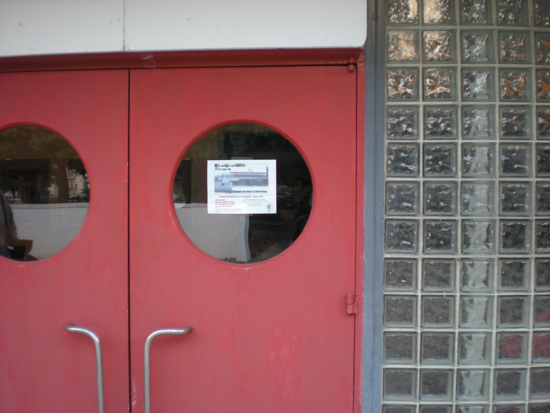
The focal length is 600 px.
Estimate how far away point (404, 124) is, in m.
2.42
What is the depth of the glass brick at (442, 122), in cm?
243.2
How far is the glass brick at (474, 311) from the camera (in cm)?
242.9
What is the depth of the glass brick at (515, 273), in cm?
241.7
